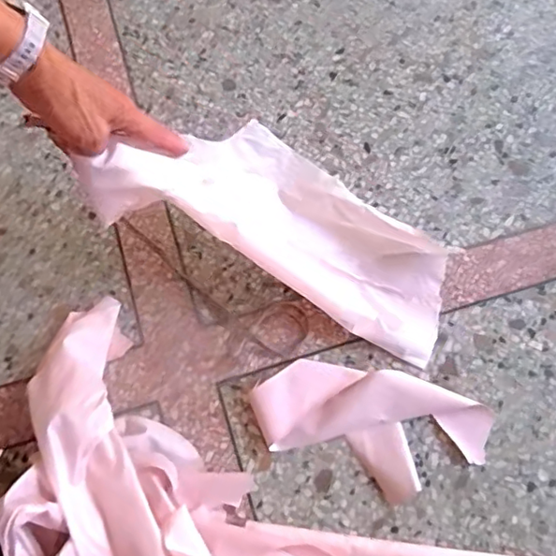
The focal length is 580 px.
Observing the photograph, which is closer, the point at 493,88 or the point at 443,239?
the point at 443,239

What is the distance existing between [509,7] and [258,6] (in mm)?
360

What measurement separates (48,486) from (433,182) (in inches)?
21.76

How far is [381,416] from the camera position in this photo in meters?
0.63

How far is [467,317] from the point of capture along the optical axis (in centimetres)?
67.5

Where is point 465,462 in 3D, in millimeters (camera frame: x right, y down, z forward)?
(198, 195, 615)

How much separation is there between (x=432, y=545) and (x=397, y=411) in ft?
0.44

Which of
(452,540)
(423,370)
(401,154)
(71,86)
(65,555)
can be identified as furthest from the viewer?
(401,154)

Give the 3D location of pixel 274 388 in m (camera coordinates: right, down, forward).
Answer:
(-0.004, 0.120, 0.632)

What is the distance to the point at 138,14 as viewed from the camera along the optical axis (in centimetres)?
83.8

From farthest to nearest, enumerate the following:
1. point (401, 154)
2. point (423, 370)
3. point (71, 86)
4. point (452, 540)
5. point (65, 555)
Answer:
point (401, 154) > point (423, 370) > point (452, 540) > point (65, 555) > point (71, 86)

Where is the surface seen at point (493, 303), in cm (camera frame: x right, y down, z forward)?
(25.1, 3.0, 68.0)

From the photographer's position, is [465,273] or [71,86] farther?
[465,273]

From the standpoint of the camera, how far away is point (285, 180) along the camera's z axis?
682 mm

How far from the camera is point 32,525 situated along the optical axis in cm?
54.1

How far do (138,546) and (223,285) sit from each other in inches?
11.46

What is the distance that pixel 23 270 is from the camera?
0.69 meters

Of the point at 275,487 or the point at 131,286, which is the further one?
the point at 131,286

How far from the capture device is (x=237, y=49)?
81.6 cm

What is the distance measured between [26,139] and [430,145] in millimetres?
527

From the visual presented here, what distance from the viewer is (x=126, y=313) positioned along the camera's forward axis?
0.68 m

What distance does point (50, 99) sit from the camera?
45.6 cm

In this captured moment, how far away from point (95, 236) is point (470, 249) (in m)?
0.46
